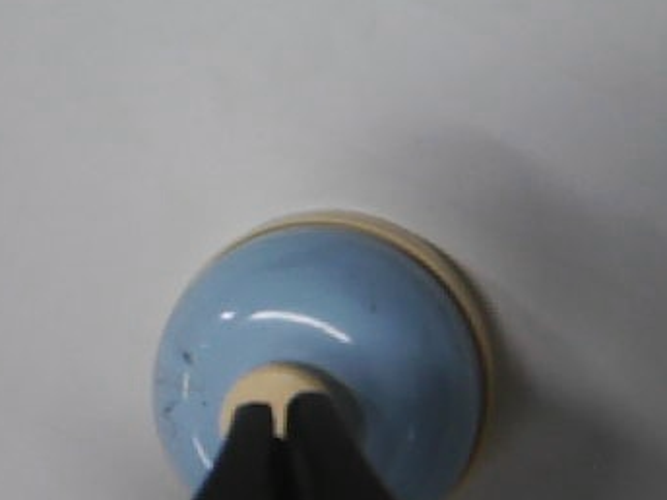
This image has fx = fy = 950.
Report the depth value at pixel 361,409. About 14.1 centimetres.
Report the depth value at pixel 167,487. About 17.8 centimetres.
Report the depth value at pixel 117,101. About 17.3 centimetres.
